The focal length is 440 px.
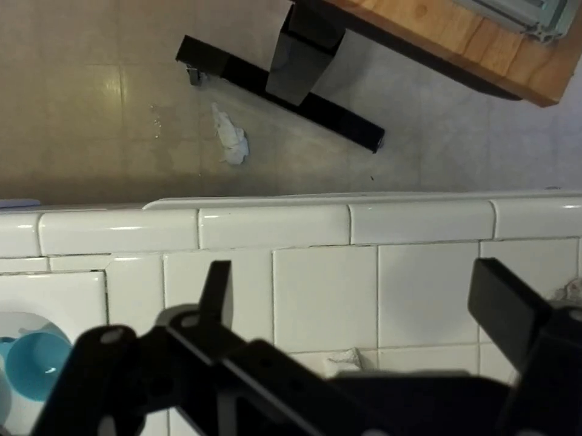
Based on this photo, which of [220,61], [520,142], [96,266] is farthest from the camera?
[520,142]

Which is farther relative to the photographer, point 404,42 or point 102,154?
point 102,154

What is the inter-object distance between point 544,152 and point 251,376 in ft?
5.58

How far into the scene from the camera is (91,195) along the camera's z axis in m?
1.42

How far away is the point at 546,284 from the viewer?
49.2 cm

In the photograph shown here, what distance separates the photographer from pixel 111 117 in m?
1.42

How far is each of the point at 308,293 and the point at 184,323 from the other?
35.9 centimetres

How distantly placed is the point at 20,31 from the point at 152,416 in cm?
139.8

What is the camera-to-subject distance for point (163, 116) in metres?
1.43

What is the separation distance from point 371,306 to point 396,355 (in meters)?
0.06

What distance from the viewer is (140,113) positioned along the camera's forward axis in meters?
1.43

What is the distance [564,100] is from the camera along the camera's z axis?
152.9cm

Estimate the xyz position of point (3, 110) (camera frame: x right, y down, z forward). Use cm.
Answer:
(-91.3, -34.2, 137.6)

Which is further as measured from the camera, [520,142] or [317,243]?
[520,142]

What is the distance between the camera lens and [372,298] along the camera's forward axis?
0.47 metres

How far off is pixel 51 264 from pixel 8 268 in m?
0.04

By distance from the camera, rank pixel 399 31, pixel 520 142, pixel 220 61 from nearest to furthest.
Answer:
1. pixel 399 31
2. pixel 220 61
3. pixel 520 142

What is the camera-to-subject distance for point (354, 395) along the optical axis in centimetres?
8.7

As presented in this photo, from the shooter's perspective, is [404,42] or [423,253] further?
[404,42]

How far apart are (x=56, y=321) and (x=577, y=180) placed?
1.64 meters

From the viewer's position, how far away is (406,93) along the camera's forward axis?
1491 millimetres

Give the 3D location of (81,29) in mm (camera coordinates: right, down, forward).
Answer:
(-664, -596, 1383)

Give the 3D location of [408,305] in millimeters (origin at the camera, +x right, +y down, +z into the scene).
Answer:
(123, 93, 476)
